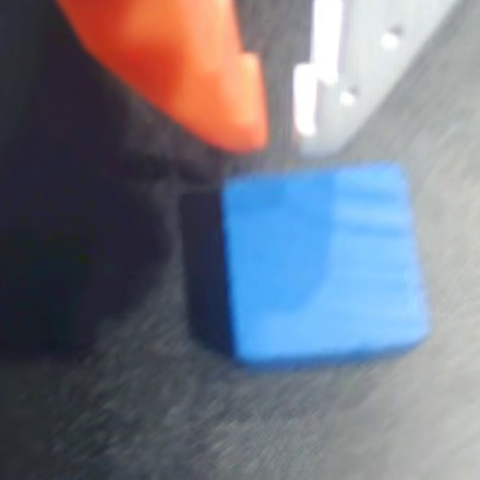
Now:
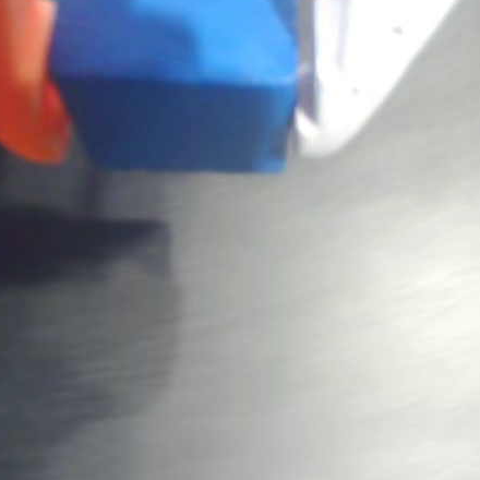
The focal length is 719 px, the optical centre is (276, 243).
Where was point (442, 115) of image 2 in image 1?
out of view
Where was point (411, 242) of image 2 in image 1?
out of view
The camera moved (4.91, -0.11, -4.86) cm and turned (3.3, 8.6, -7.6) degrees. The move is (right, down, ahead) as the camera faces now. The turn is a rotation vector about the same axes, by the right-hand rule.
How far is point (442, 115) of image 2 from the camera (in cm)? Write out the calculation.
In image 1: out of view, so can't triangulate
Depth by eye ≈ 15.7 cm
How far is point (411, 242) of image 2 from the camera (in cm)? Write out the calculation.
In image 1: out of view, so can't triangulate
Depth by eye ≈ 15.1 cm
